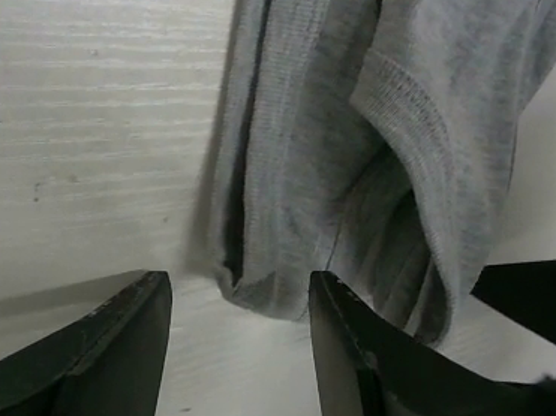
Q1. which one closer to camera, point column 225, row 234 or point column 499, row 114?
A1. Point column 225, row 234.

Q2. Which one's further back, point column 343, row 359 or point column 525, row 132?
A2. Point column 525, row 132.

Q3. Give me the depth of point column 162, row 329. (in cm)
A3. 15.0 cm.

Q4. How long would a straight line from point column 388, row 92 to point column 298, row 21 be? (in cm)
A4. 2.9 cm.

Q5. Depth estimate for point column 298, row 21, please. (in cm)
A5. 14.7 cm.

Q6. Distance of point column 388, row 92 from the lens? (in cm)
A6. 14.4 cm.

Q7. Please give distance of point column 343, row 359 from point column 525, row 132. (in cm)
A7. 15.3 cm.

